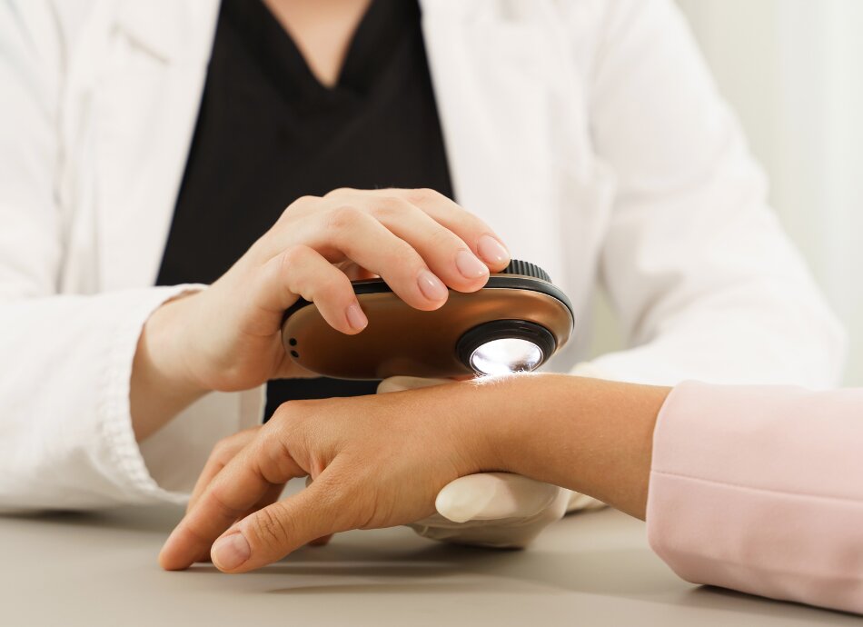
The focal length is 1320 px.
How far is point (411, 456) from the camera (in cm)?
54.0
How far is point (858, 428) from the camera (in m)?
0.497
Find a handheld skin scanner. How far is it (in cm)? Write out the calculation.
Pixel: (437, 333)
Edge pixels: (284, 347), (570, 317)
Apparent span = √((570 - 284)² + (347 - 317)²) = 288 px
Physical span ≈ 12.0 cm
Distance = focal length · physical span / apparent span = 1320 · 12.0 / 288 = 55.0 cm
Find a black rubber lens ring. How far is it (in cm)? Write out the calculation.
Pixel: (505, 333)
Edge pixels: (458, 342), (553, 335)
Apparent span = √((553 - 458)² + (342 - 335)²) = 95 px
Physical span ≈ 3.9 cm
Distance = focal length · physical span / apparent span = 1320 · 3.9 / 95 = 54.2 cm
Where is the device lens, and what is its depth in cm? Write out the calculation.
Pixel: (506, 356)
Edge pixels: (471, 360), (541, 353)
Apparent span = √((541 - 471)² + (360 - 353)²) = 70 px
Physical span ≈ 3.0 cm
Distance = focal length · physical span / apparent span = 1320 · 3.0 / 70 = 56.6 cm
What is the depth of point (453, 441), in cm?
54.5
